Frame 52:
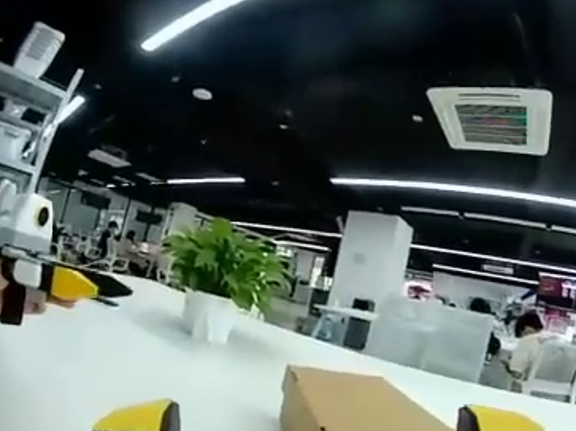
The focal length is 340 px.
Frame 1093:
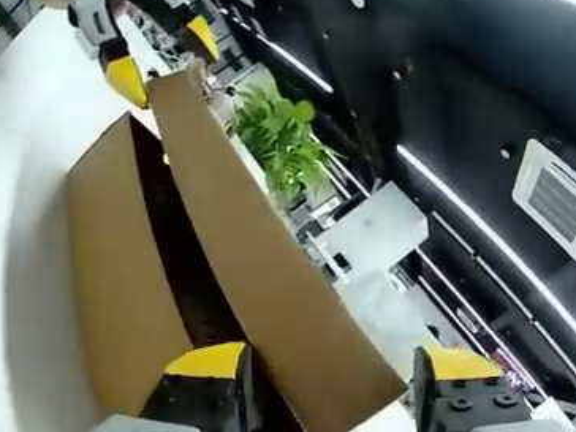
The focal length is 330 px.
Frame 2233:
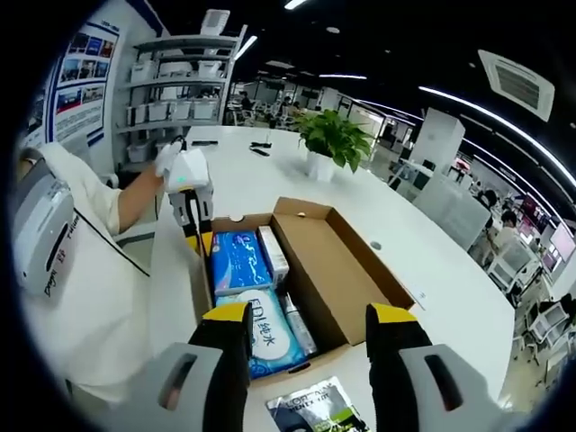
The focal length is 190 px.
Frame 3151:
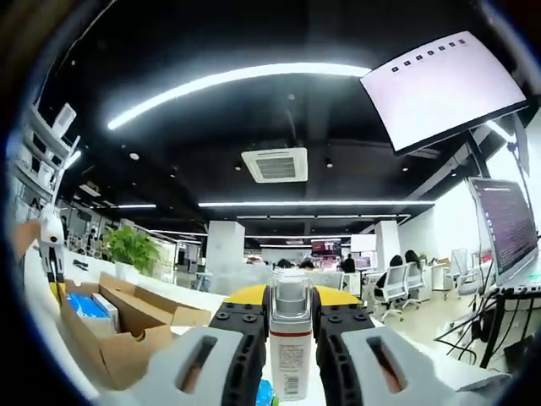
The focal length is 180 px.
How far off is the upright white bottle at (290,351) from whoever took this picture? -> 9 centimeters
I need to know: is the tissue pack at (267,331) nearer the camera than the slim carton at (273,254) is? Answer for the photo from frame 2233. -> yes
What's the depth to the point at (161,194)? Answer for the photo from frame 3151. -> 384 centimeters
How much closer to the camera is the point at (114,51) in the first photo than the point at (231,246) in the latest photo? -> 232 centimeters
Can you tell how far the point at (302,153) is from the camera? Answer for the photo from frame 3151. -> 246 centimeters
